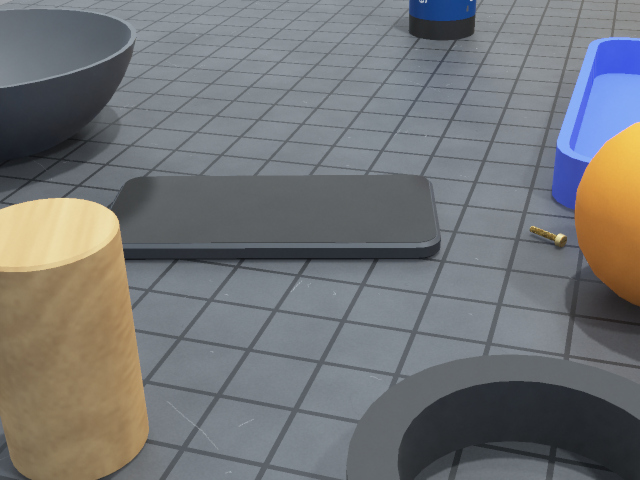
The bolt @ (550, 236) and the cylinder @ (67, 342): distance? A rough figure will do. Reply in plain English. Around 23 centimetres.
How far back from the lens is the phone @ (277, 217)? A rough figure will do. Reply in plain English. Looks like 42 centimetres.
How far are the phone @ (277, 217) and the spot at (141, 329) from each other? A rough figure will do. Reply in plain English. About 9 centimetres apart.
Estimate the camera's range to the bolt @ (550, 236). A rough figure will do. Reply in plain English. That's 40 centimetres.
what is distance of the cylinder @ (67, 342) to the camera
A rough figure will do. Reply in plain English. Approximately 25 centimetres.
